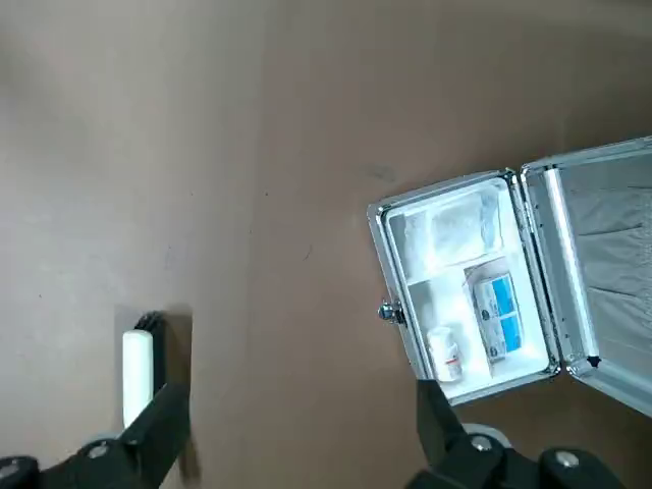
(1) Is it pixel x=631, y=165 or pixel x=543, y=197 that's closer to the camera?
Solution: Pixel x=631, y=165.
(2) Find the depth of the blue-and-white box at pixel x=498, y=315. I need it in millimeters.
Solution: ~477mm.
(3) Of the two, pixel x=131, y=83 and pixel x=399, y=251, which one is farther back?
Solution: Pixel x=131, y=83.
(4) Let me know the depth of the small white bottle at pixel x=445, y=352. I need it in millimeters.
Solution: ~464mm.
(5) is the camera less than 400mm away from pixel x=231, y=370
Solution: Nope.
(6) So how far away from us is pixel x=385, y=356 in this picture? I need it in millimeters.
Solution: ~574mm.
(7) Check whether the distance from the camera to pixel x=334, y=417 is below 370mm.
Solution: Nope.
